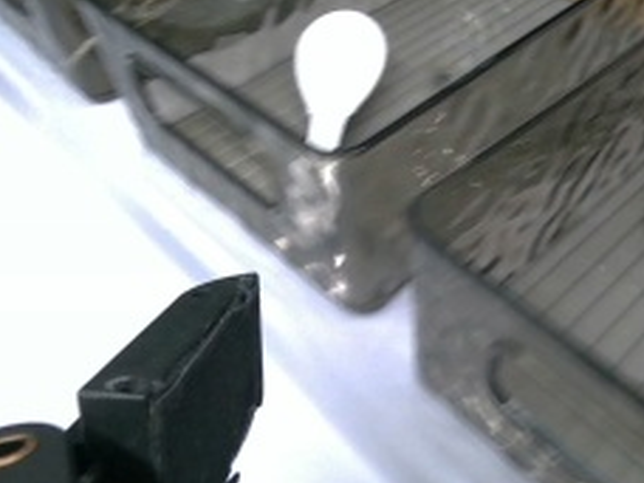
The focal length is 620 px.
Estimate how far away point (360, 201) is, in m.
0.18
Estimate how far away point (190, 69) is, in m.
0.19
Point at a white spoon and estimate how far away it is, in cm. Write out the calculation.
Location: (343, 43)
Opposite edges: (297, 81), (377, 81)
Size in pixels = 377 - 297 = 80 px
Physical size ≈ 3.7 cm
Depth = focal length · physical size / size in pixels = 620 · 3.7 / 80 = 28.7 cm
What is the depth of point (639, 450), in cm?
12.6
